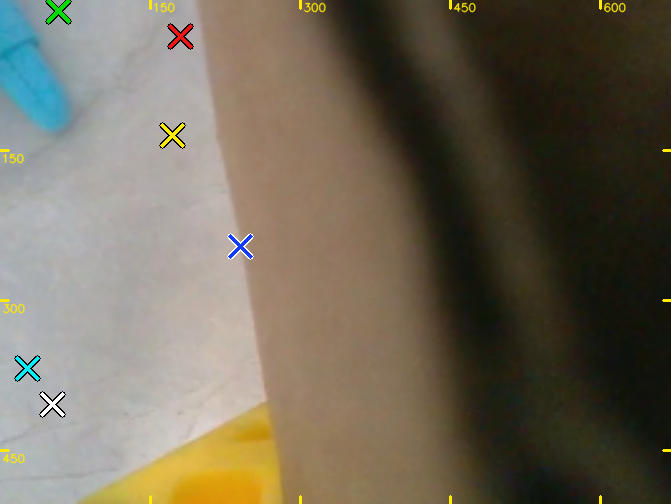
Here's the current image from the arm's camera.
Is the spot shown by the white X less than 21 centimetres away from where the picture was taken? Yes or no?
No
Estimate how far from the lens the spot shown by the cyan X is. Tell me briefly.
Estimated at 27.9 centimetres.
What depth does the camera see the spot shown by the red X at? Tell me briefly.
That's 29.5 centimetres.
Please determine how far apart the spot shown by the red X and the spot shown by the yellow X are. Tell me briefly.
Roughly 4.9 centimetres in a straight line.
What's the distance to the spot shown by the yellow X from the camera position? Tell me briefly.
Close to 29.5 centimetres.
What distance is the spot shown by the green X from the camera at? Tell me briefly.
It's 27.8 centimetres away.
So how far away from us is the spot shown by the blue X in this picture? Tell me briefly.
Roughly 30.7 centimetres.
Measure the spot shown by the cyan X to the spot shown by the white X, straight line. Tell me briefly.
roughly 2.0 centimetres
